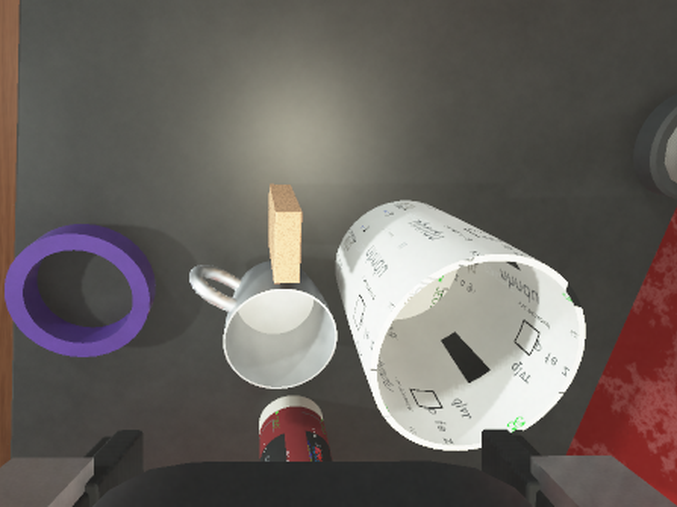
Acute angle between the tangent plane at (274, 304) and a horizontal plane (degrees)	0°
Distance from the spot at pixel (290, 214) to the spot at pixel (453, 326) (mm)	182 mm
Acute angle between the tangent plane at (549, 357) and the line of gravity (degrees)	2°
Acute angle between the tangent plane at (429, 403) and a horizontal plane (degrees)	88°
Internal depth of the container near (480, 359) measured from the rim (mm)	142 mm
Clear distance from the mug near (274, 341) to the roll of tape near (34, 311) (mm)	37 mm
